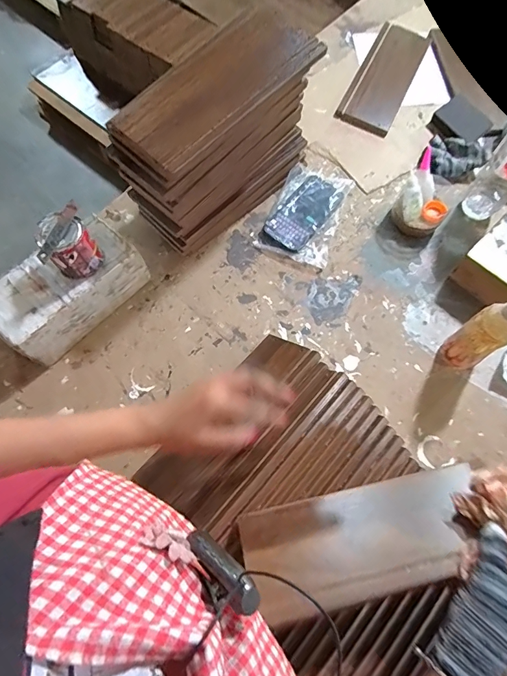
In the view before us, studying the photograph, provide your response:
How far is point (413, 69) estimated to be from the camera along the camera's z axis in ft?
2.857

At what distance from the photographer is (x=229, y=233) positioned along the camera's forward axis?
72.1 cm

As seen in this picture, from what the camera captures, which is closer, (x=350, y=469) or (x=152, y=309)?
(x=350, y=469)

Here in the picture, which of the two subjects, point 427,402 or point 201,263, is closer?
point 427,402

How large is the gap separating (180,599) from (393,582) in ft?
0.758

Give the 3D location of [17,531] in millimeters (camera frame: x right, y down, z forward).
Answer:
(-124, 101, 199)

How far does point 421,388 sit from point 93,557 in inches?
21.58

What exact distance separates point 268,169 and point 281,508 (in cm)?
56.5

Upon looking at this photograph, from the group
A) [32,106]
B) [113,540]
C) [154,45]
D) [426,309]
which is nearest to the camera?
[113,540]

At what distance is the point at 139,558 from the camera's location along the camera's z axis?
22.0 centimetres

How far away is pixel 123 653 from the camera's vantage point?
178 millimetres

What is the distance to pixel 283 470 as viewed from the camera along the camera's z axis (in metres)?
0.464

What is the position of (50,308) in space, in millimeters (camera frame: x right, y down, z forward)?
(-293, -43, 548)

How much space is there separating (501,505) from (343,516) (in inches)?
6.02

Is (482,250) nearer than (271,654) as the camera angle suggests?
No

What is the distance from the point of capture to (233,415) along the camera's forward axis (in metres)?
0.412

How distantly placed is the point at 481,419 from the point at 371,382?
7.02 inches

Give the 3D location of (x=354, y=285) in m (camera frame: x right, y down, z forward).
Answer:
(0.184, -0.095, 0.689)

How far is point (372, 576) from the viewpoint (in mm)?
361

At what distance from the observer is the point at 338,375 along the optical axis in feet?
1.680

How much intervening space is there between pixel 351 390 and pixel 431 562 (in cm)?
20.8

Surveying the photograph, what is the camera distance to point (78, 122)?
2.252m

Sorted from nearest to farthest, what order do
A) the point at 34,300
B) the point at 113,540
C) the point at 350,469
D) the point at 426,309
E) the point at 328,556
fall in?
the point at 113,540, the point at 328,556, the point at 350,469, the point at 34,300, the point at 426,309
